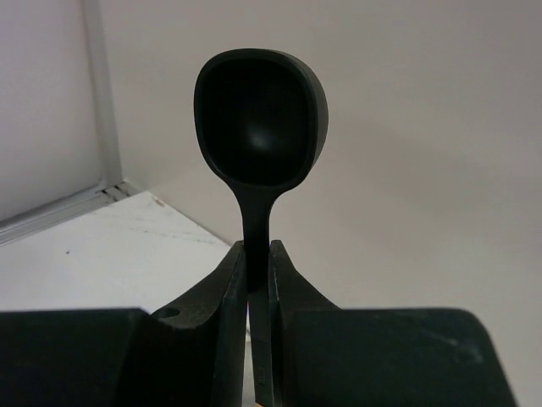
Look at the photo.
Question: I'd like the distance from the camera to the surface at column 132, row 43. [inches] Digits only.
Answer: 22.3

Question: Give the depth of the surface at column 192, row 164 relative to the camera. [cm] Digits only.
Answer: 60.1

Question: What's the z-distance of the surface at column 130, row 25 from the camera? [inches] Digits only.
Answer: 21.7

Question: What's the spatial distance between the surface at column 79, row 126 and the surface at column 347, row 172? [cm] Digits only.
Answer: 58.2

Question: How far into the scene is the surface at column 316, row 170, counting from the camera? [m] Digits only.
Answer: 0.448

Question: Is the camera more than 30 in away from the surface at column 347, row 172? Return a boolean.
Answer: false

